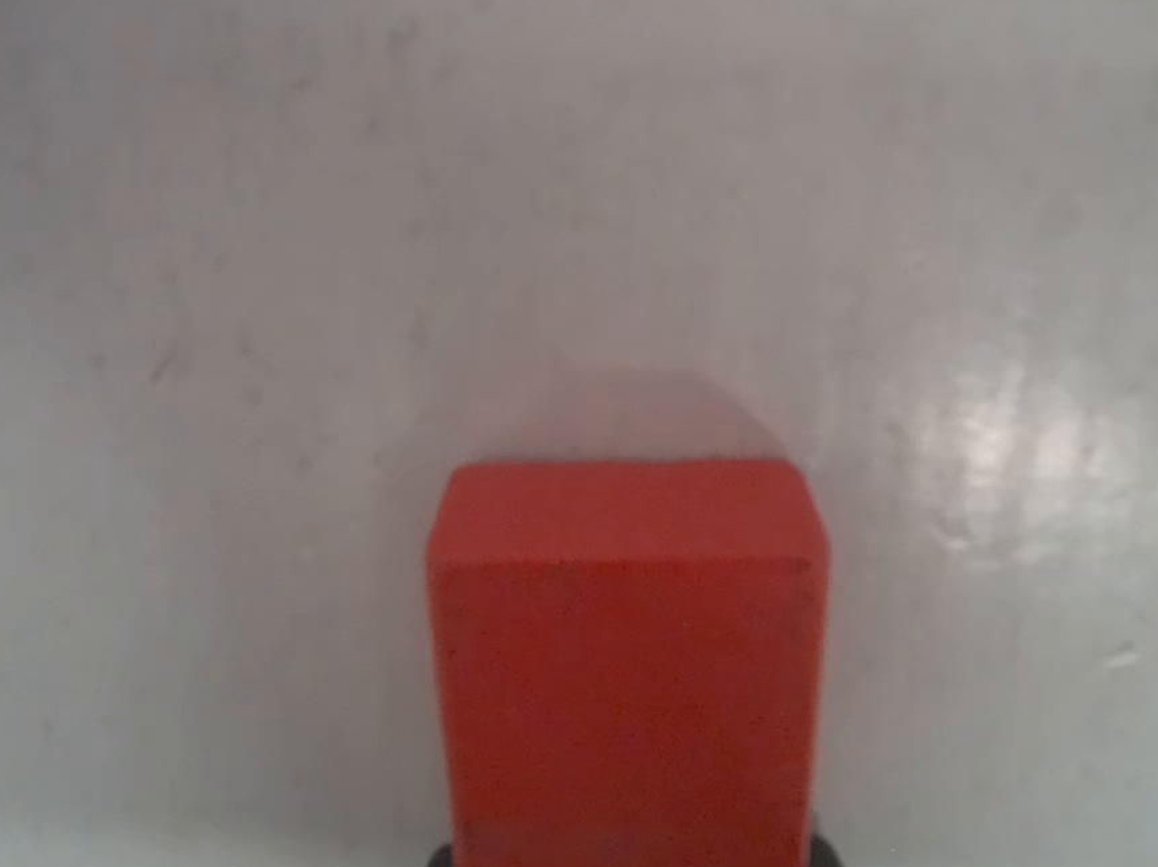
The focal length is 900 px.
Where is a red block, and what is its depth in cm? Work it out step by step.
Location: (628, 754)
Endpoints: (449, 785), (811, 785)
Span in pixels = 811 - 449 = 362 px
Real span ≈ 2.7 cm
Depth = focal length × real span / span in pixels = 900 × 2.7 / 362 = 6.7 cm
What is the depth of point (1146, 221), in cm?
6.6
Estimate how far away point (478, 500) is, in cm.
6.9
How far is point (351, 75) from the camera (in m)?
0.066
